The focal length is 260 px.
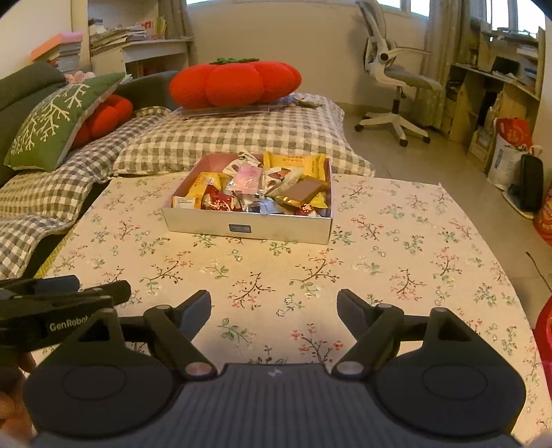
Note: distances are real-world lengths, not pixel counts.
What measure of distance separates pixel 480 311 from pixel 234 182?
15.56 inches

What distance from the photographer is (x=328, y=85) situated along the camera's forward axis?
1897 millimetres

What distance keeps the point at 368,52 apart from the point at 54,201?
1.826 m

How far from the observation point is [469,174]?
1270mm

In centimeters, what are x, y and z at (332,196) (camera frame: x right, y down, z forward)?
(8.4, -5.5, 35.9)

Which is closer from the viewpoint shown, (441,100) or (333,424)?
(333,424)

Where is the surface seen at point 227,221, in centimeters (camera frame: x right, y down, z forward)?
(-6.4, -1.9, 34.9)

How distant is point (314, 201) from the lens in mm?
382

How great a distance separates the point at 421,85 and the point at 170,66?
1.923m

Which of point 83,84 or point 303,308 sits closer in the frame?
point 303,308

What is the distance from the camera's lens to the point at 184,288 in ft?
0.993

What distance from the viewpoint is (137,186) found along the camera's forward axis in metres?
0.486

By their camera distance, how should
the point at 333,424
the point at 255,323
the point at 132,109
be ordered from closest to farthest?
1. the point at 333,424
2. the point at 255,323
3. the point at 132,109

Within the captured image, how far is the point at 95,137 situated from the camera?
58.9 centimetres

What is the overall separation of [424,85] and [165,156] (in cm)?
157.5

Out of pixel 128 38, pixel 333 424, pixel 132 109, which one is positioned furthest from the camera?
pixel 128 38

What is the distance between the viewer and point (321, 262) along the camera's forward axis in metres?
0.328

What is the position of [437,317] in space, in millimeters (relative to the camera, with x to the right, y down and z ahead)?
(58, 30, 75)

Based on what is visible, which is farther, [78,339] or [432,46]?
[432,46]

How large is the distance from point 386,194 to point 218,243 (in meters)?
0.320

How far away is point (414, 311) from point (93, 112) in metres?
0.880

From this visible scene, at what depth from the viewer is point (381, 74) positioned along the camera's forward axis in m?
1.240

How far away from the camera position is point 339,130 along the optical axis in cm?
58.7
